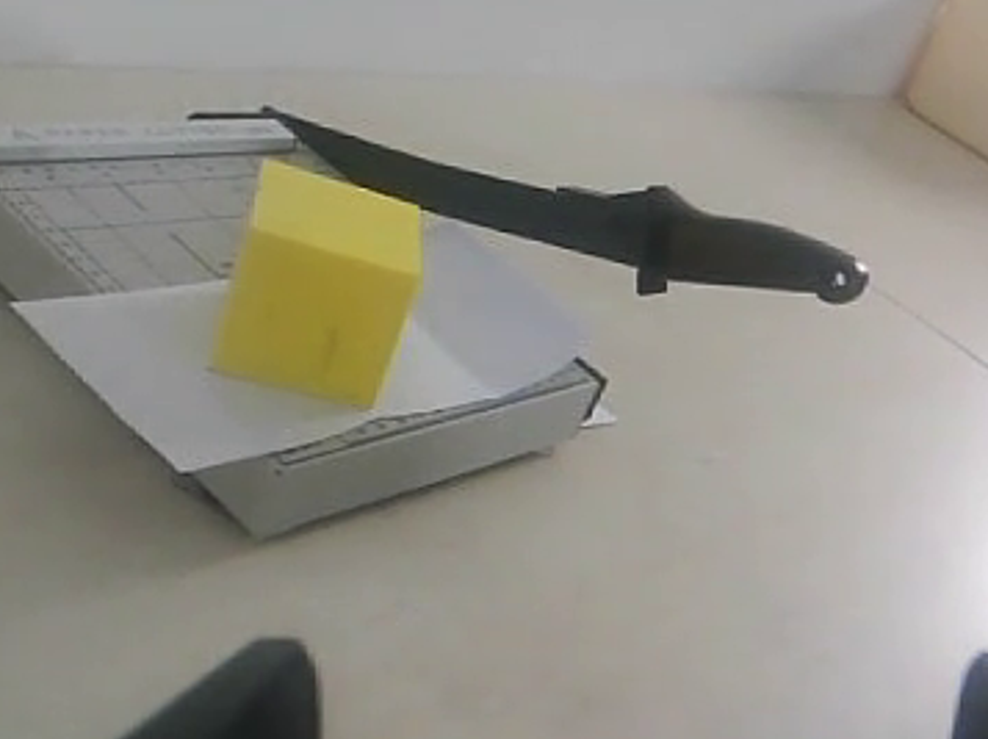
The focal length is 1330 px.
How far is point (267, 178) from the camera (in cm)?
49.0
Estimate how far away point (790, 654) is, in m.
0.55
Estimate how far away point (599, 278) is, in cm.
76.9
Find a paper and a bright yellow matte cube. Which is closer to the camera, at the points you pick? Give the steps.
Paper: pixel (485, 333), depth ~ 57.8 cm
Bright yellow matte cube: pixel (325, 283), depth ~ 47.0 cm
Compare the depths: 47.0 < 57.8
Closer to the camera: bright yellow matte cube
